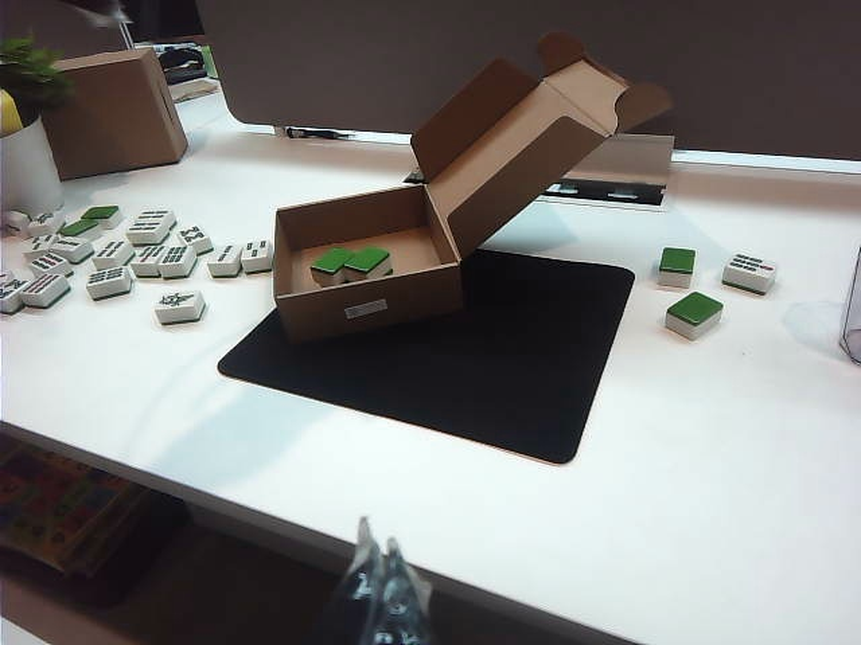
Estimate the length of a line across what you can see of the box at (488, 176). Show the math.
True size ≈ 41.8 cm
Endpoints: (281, 320), (626, 81)
Apparent size = sqrt((626 - 281)^2 + (320 - 81)^2) = 420 px
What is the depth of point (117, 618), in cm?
121.0
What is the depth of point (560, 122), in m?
0.53
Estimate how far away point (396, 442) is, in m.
0.52
